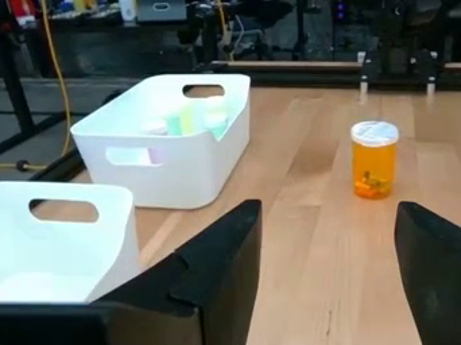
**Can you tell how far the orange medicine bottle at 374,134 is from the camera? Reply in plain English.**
The estimated depth of the orange medicine bottle at 374,134 from the camera is 42.0 centimeters.

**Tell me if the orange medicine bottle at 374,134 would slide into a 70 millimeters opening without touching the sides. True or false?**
true

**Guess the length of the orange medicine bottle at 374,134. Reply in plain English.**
At its longest, the orange medicine bottle at 374,134 measures roughly 7.6 centimeters.

